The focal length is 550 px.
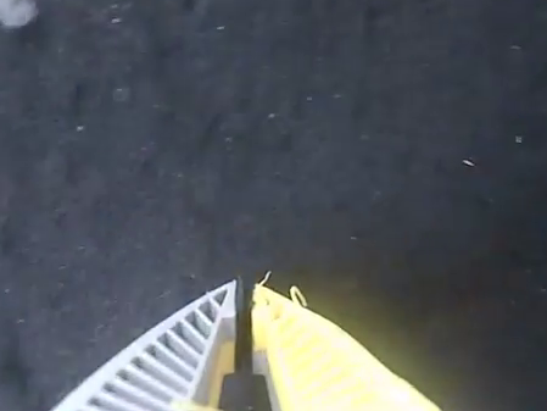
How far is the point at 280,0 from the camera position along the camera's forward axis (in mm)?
141

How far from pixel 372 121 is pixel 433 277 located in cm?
4.1

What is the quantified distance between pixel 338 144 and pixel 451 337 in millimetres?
54

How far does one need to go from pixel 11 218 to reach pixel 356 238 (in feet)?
0.285

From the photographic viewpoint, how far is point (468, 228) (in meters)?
0.134

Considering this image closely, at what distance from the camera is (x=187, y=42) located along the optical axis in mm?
141

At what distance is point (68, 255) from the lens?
0.142 metres

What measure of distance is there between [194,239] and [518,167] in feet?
0.268

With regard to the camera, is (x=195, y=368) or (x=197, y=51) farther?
(x=197, y=51)

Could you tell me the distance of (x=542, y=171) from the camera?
0.133 meters

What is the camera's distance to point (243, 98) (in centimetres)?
14.0

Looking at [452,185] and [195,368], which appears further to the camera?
[452,185]

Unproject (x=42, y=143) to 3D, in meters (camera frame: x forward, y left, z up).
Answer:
(0.144, 0.058, 0.016)

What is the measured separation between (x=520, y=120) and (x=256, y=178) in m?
0.067

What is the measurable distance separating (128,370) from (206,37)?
0.276ft

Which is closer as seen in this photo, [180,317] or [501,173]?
[180,317]

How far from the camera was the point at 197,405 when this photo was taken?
0.094 metres

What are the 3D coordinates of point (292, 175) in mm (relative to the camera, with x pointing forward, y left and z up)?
(138, -5, 8)

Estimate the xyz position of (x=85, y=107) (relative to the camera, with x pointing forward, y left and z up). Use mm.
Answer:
(143, 47, 25)

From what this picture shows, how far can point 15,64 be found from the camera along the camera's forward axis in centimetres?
14.4

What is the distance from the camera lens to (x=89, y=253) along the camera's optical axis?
5.57 inches
